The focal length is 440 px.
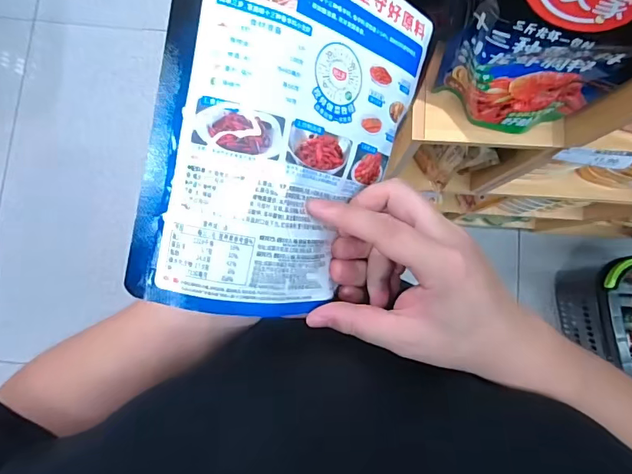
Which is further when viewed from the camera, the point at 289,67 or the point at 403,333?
the point at 403,333

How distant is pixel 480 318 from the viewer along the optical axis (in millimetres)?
250

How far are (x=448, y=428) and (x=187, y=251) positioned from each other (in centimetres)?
25.5

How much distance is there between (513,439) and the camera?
0.33 m

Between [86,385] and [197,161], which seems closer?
[197,161]

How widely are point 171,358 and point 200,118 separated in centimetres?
17.8

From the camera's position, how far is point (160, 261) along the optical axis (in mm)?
238

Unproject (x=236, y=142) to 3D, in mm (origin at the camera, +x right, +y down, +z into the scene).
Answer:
(-41, -50, 228)

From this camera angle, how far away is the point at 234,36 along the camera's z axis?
217 mm

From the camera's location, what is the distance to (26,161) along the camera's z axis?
5.706 feet

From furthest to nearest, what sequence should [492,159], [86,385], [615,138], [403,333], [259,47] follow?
[492,159], [615,138], [86,385], [403,333], [259,47]

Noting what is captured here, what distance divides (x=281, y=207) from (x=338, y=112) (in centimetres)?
6.5

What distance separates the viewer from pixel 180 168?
23.0cm

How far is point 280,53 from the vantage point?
8.83 inches

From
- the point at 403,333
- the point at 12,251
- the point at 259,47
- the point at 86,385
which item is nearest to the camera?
the point at 259,47

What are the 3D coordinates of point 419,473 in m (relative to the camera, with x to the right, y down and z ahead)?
(0.083, 0.185, 0.358)

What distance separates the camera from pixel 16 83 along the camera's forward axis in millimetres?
1705

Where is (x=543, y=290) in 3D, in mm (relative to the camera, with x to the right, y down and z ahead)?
(833, 190, 1573)

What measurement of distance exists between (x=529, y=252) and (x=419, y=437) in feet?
4.63

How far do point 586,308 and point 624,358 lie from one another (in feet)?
0.75

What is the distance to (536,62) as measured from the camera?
0.41m

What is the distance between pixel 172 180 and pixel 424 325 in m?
0.16

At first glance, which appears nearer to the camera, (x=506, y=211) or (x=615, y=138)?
(x=615, y=138)
